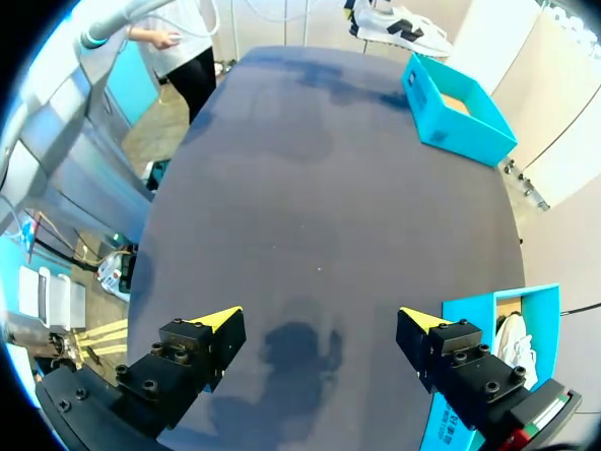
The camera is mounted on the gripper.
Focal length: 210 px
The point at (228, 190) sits 16.7 inches from the camera.
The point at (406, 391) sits 10.5 inches from the camera.
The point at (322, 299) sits 13.5 inches from the camera.
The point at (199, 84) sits 34.1 inches from the camera.
